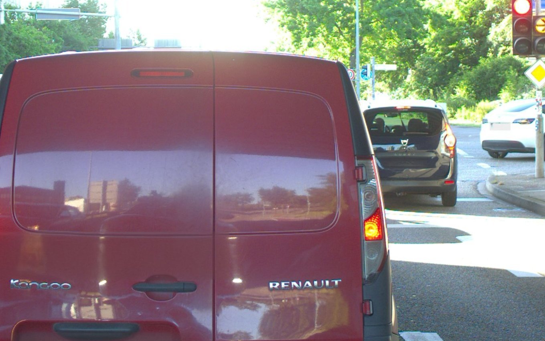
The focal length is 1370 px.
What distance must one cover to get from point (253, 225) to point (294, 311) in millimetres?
353

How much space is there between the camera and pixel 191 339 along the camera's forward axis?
5069 mm

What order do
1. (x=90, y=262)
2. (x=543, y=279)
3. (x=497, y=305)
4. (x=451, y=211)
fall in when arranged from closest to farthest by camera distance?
(x=90, y=262), (x=497, y=305), (x=543, y=279), (x=451, y=211)

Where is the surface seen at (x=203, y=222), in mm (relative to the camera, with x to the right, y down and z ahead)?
(-256, 192, 5081)

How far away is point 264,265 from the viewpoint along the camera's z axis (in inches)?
201

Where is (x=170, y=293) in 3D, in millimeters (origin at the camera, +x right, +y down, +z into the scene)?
(-376, 451, 5074)

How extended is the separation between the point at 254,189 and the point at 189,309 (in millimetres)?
497

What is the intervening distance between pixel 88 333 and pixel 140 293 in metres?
0.24

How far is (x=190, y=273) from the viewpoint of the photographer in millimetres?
5062

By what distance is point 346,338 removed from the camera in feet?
16.8

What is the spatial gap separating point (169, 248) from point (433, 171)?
15.4 m

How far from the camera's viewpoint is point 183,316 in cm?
508

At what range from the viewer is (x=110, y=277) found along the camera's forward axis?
5080 mm

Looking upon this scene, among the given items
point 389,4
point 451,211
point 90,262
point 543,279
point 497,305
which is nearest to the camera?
point 90,262

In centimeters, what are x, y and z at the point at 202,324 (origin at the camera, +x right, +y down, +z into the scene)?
(-26, 56, 507)

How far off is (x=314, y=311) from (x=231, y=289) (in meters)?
0.32

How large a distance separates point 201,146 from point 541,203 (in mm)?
16309

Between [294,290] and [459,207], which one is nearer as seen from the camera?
[294,290]

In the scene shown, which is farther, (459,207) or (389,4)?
(389,4)

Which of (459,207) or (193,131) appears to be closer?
(193,131)

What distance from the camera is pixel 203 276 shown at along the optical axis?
5080mm

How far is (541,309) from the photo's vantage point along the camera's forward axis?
10758mm

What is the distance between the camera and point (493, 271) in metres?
13.1
